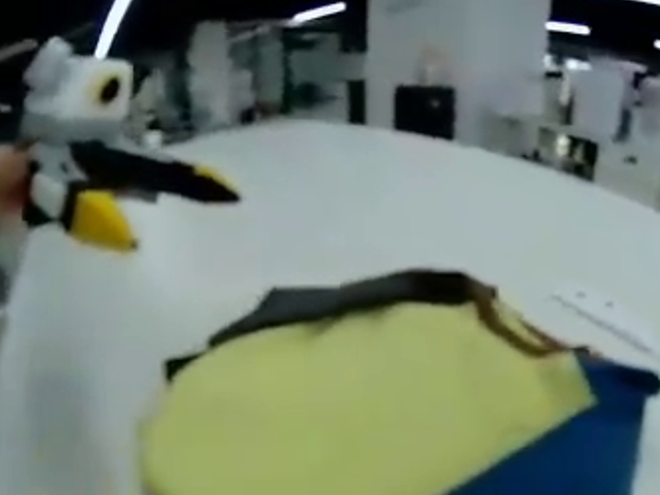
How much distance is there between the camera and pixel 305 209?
67.0 cm

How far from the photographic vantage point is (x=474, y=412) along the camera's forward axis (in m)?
0.259

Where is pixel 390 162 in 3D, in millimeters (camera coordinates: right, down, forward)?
(132, -199, 938)

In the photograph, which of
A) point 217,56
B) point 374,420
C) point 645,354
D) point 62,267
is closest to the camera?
point 374,420

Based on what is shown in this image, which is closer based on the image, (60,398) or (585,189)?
(60,398)

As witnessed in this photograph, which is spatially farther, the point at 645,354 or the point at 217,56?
the point at 217,56

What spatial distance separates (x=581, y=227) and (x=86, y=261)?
0.784 m

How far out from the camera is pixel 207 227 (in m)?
0.641

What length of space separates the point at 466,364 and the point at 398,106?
2.552 m

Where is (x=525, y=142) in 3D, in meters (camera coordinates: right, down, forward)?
(1.358, -0.830, 2.727)

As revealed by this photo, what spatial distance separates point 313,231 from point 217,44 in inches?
220.39

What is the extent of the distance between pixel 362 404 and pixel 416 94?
8.273 ft

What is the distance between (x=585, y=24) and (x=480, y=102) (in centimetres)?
293.9

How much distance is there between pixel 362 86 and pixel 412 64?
613mm

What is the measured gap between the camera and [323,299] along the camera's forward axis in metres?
0.376

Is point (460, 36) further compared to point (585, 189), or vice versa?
point (460, 36)

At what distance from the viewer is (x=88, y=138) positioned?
276mm

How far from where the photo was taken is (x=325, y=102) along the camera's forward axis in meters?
5.057

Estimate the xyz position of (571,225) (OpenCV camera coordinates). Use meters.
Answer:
(0.378, -0.053, 0.587)

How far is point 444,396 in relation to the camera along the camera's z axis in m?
0.275

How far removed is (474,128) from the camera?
2.570 meters

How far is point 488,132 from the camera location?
2.622m

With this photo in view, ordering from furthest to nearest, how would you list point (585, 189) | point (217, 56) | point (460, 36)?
point (217, 56) > point (460, 36) > point (585, 189)
